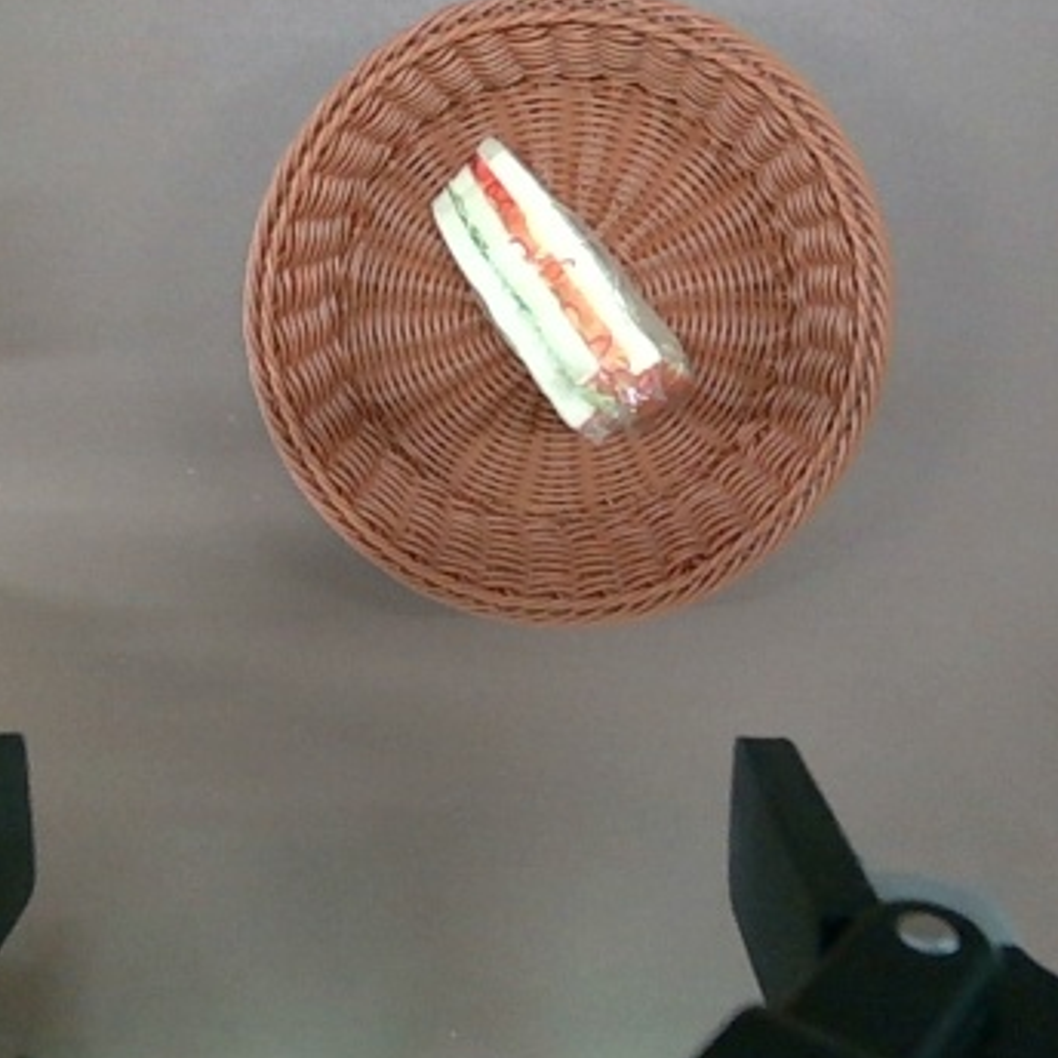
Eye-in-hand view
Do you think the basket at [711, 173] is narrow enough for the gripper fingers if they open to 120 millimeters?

no

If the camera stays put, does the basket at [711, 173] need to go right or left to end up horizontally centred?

left

